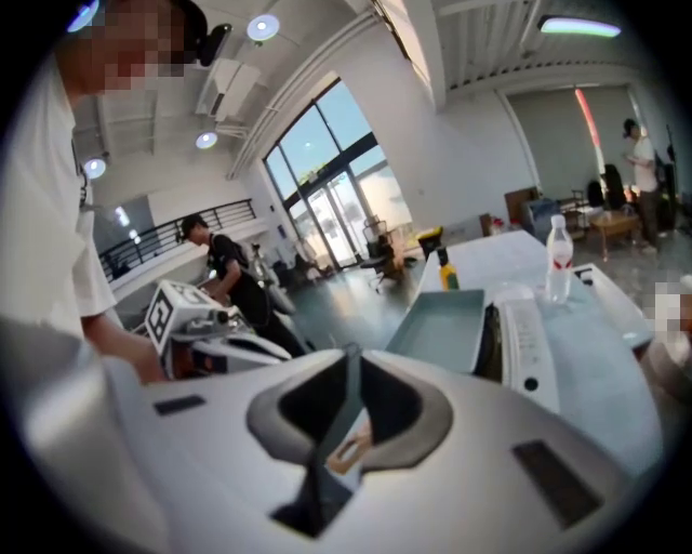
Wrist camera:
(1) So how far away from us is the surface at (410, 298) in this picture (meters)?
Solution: 2.085 meters
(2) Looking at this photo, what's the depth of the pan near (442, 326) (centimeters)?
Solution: 30.7 centimeters
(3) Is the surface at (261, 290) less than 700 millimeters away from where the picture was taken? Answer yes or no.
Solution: no
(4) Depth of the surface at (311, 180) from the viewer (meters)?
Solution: 3.976 meters
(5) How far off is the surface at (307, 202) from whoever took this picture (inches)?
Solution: 173.3 inches
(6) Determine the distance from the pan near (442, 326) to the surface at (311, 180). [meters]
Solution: 4.645 meters
